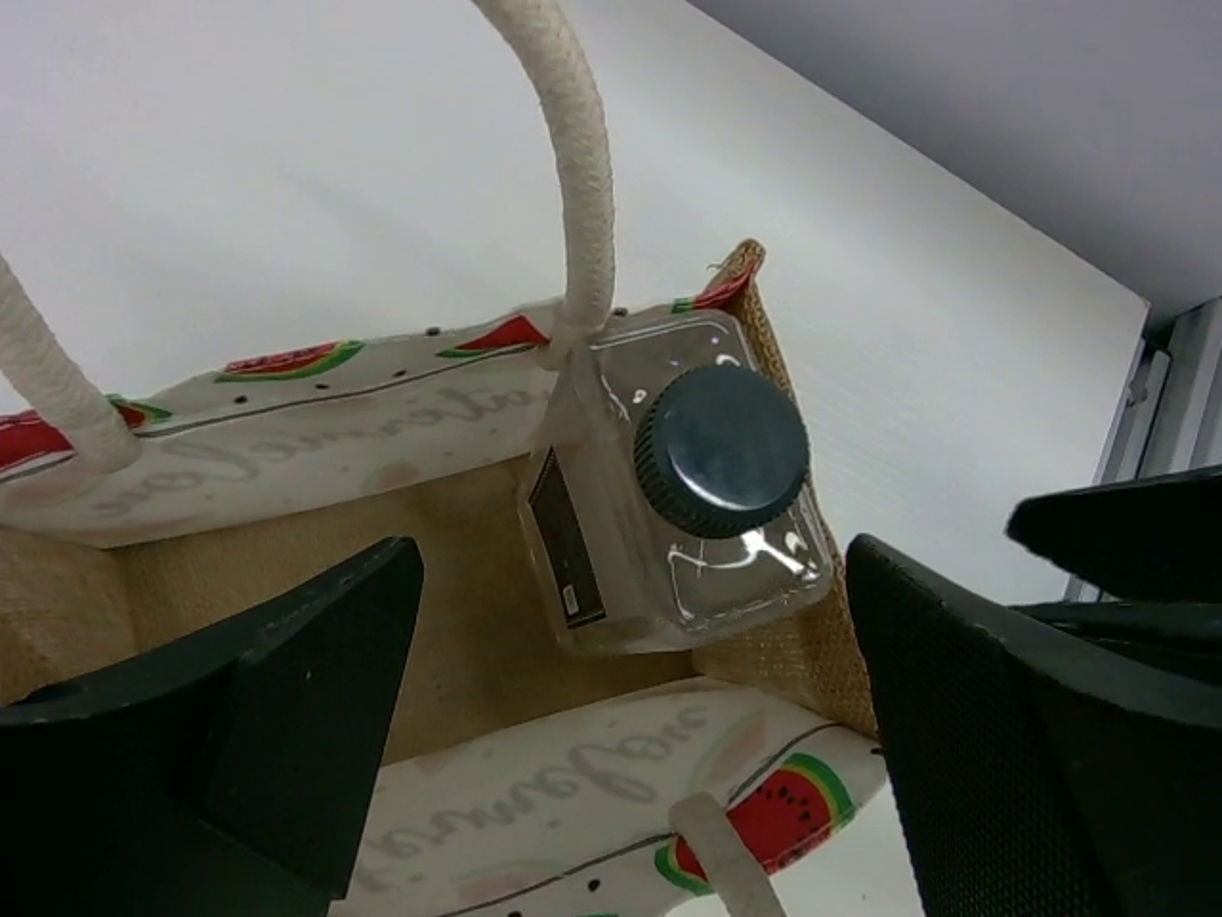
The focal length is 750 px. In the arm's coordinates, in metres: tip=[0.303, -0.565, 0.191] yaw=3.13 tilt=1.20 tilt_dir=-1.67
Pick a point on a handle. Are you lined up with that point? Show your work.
Handle: at (531, 27)
Spot straight below the gripper: (590, 588)
Error right in the picture ≈ -0.027 m
Error up in the picture ≈ 0.071 m
Picture right, in the arm's axes = (cos(yaw), sin(yaw)) = (cos(3.13), sin(3.13)) = (-1.000, 0.012)
Picture up, in the arm's axes = (-sin(yaw), cos(yaw)) = (-0.012, -1.000)
Move = error right · picture right + error up · picture up = -0.027 · (-1.000, 0.012) + 0.071 · (-0.012, -1.000) = (0.026, -0.071) m
Target = tip + move = (0.303, -0.565) + (0.026, -0.071) = (0.329, -0.636) m
Length of the move = √(0.026² + (-0.071)²) = 0.076 m
Lined up (within 0.02 m)? 0.076 ≥ 0.02, so no
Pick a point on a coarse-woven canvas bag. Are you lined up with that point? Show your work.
Coarse-woven canvas bag: at (545, 782)
Spot straight below the gripper: (590, 588)
Error right in the picture ≈ -0.004 m
Error up in the picture ≈ -0.050 m
Picture right, in the arm's axes = (cos(yaw), sin(yaw)) = (cos(3.13), sin(3.13)) = (-1.000, 0.012)
Picture up, in the arm's axes = (-sin(yaw), cos(yaw)) = (-0.012, -1.000)
Move = error right · picture right + error up · picture up = -0.004 · (-1.000, 0.012) + (-0.050) · (-0.012, -1.000) = (0.005, 0.050) m
Target = tip + move = (0.303, -0.565) + (0.005, 0.050) = (0.308, -0.515) m
Length of the move = √(0.005² + 0.050²) = 0.050 m
Lined up (within 0.02 m)? 0.050 ≥ 0.02, so no
